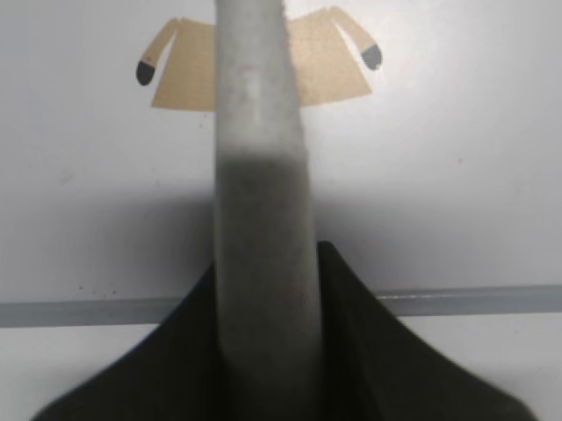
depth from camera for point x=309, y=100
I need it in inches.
4.7 in.
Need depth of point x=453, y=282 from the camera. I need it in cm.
12.3 cm.
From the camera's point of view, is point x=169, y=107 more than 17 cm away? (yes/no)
No.
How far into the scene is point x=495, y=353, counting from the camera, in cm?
13.1 cm.
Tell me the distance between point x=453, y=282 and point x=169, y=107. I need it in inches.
3.7 in.
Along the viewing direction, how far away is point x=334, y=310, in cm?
8.9 cm.
